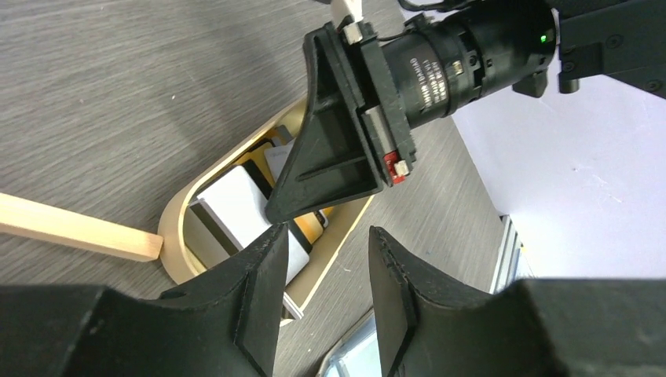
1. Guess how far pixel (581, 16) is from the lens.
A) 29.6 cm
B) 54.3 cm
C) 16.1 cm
C
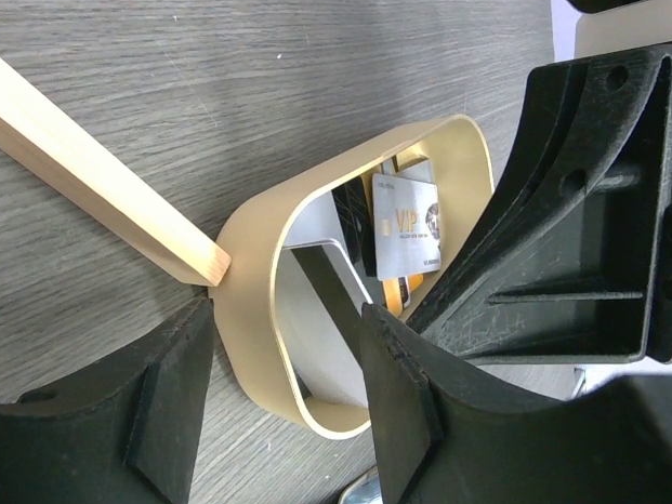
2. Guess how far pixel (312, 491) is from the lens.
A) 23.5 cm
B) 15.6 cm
A
